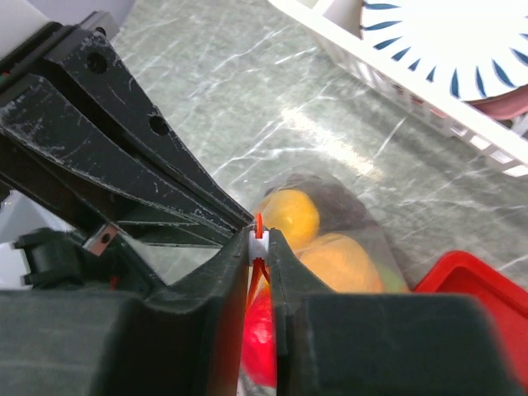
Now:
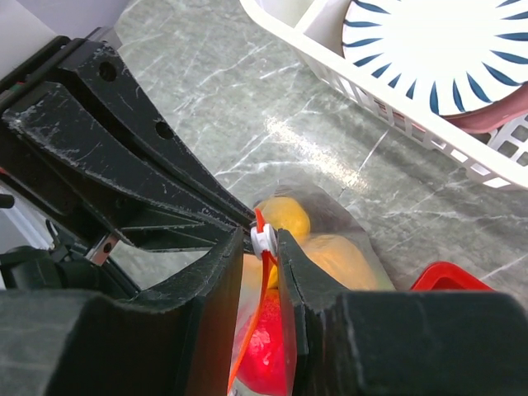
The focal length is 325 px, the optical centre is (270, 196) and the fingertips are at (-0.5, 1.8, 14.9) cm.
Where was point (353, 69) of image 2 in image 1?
[371, 52]
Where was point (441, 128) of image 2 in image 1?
[462, 113]
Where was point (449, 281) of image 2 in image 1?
[464, 270]
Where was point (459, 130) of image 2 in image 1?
[482, 115]
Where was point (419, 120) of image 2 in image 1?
[439, 105]
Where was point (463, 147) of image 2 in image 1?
[484, 133]
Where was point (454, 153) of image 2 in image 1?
[473, 141]
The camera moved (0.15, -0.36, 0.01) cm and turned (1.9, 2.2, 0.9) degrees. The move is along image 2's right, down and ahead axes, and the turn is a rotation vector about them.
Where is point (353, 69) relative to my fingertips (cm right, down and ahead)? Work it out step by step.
Match in image 1: (371, 52)
Lens distortion: small
Without the rotation = (371, 52) rotated by (-1.9, -2.2, -0.9) degrees = (354, 65)
Disparity in y = 65 - 69 = -4 px, too small to triangulate
Estimated depth ≈ 26.3 cm
Right of the camera = (x - centre x) * depth / focal length = (353 - 270) * 26.3 / 325 = 6.7 cm
Down from the camera = (y - centre y) * depth / focal length = (69 - 196) * 26.3 / 325 = -10.3 cm
From the fingertips = (right, down, depth) - fingertips = (6.7, -10.3, 26.3) - (-0.5, 1.8, 14.9) = (7.2, -12.1, 11.4) cm
Between the fingers? no
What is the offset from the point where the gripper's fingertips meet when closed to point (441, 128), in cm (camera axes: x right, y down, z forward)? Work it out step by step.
Match in image 1: (462, 113)
Lens distortion: small
Without the rotation = (462, 113) rotated by (-1.9, -2.2, -0.9) degrees = (443, 123)
Disparity in y = 123 - 128 = -5 px, too small to triangulate
Estimated depth ≈ 23.7 cm
Right of the camera = (x - centre x) * depth / focal length = (441 - 270) * 23.7 / 325 = 12.5 cm
Down from the camera = (y - centre y) * depth / focal length = (128 - 196) * 23.7 / 325 = -5.0 cm
From the fingertips = (right, down, depth) - fingertips = (12.5, -5.0, 23.7) - (-0.5, 1.8, 14.9) = (13.0, -6.8, 8.8) cm
Between the fingers? no
